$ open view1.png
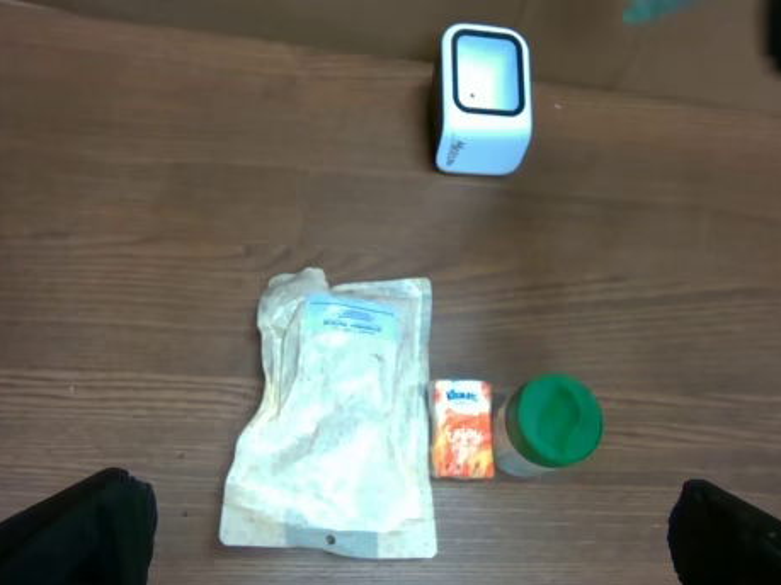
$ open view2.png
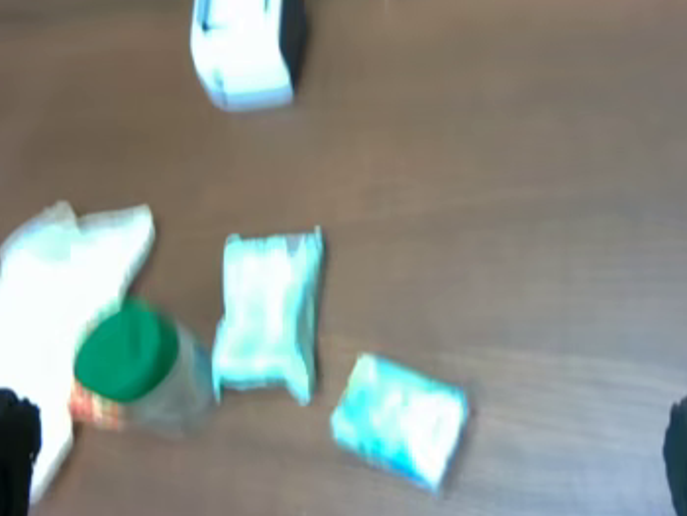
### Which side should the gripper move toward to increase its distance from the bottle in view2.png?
right

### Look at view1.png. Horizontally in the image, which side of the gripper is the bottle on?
right

